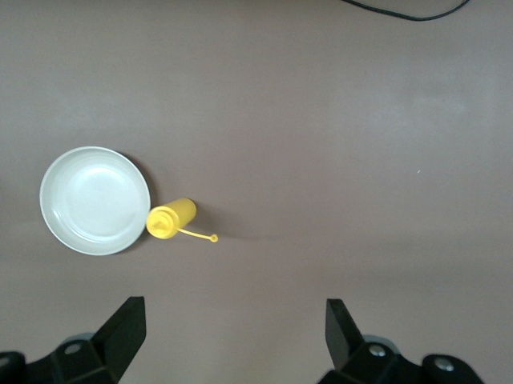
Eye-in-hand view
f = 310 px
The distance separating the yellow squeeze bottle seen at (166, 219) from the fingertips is 296 mm.
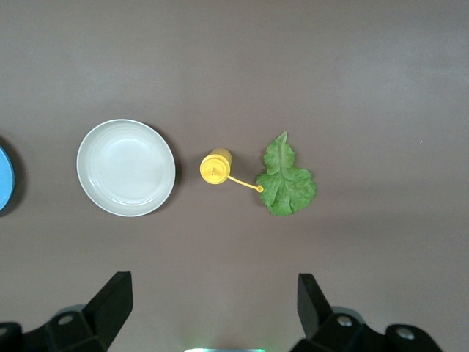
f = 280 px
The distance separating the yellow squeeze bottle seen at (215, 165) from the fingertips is 271 mm.
